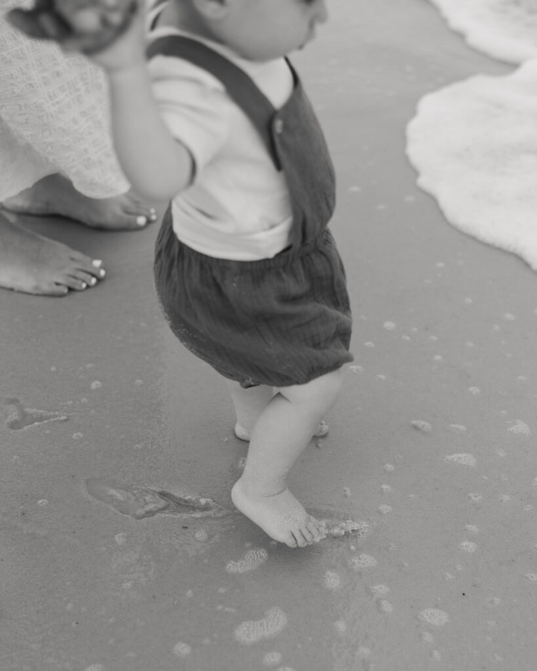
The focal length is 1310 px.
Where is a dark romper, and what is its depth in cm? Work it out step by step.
Position in the image: (274, 290)
Endpoints: (238, 67), (269, 384)
Span in the image = sqrt((269 - 238)**2 + (384 - 67)**2) = 319 px
True span ~ 37.0 cm
Distance = focal length * true span / span in the image = 1310 * 37.0 / 319 = 151.9 cm
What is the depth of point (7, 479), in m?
1.79
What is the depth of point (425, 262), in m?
2.26
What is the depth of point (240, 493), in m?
1.70
